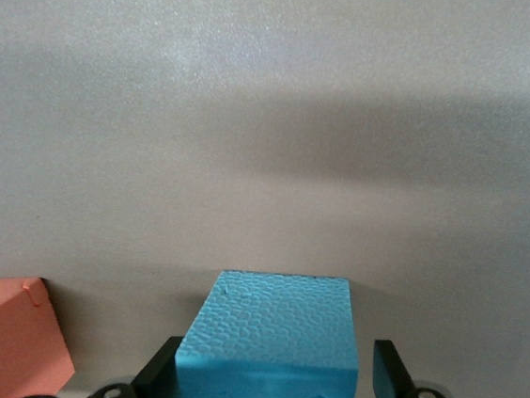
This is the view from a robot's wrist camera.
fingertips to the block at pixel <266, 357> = 2.0 inches.
